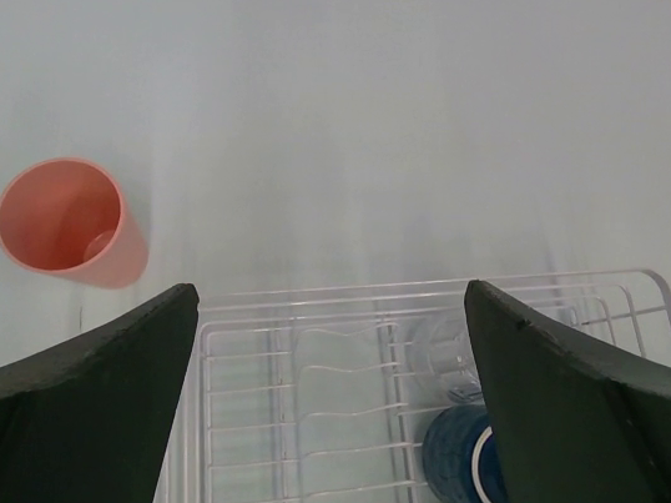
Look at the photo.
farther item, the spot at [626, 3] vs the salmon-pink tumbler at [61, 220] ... The spot at [626, 3]
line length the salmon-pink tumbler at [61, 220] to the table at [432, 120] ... 38.6 cm
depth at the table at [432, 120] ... 54.5 cm
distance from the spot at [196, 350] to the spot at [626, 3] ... 69.2 cm
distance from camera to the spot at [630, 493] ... 6.9 cm
